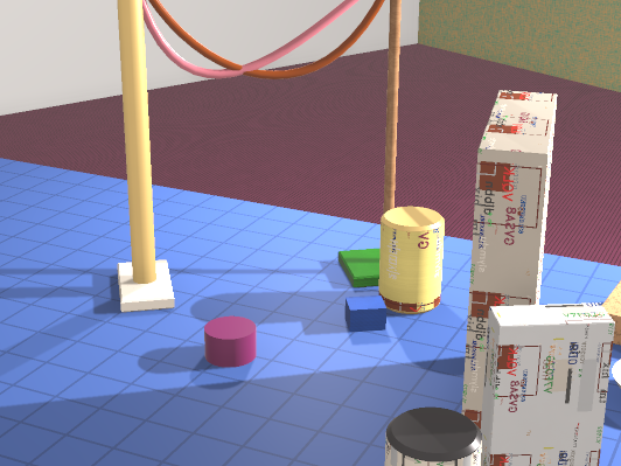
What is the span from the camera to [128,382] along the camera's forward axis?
113.2 cm

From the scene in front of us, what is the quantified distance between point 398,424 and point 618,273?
25.12 inches

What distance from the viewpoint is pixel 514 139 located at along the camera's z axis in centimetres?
91.9

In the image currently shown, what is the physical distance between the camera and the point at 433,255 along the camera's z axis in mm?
1256

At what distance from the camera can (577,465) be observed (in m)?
0.92

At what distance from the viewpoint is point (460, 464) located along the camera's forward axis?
32.09 inches

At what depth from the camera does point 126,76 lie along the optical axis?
122.8cm

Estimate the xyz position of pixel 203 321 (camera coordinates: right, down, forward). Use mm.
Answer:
(-122, 101, 1261)

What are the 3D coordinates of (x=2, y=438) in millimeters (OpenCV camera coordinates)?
(-285, 190, 1035)

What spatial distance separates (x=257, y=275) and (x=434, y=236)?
253 millimetres

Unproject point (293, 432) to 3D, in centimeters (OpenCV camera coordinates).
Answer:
(-1.6, 18.9, 104.3)

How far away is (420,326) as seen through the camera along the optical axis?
4.100 ft

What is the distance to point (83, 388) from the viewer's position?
1121mm

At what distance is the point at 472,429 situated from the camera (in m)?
0.84
